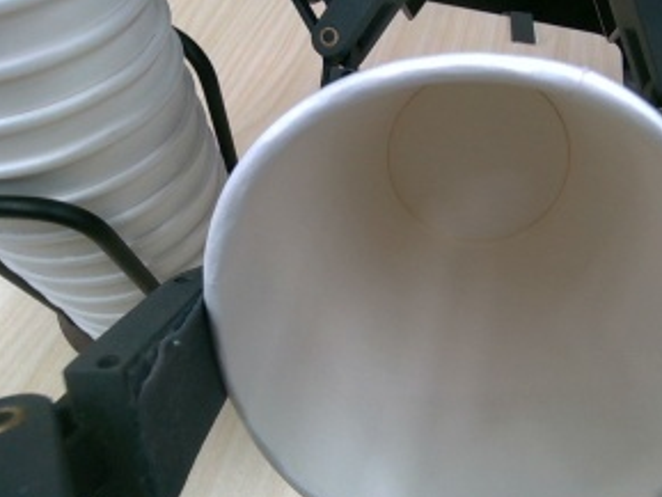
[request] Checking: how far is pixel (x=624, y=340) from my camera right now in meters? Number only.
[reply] 0.087
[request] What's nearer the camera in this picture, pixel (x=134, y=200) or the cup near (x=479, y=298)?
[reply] cup near (x=479, y=298)
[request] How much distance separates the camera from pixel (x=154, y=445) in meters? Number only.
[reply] 0.067
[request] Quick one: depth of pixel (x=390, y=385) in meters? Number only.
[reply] 0.107
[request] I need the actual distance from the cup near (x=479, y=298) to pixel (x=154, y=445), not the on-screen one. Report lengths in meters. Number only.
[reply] 0.089
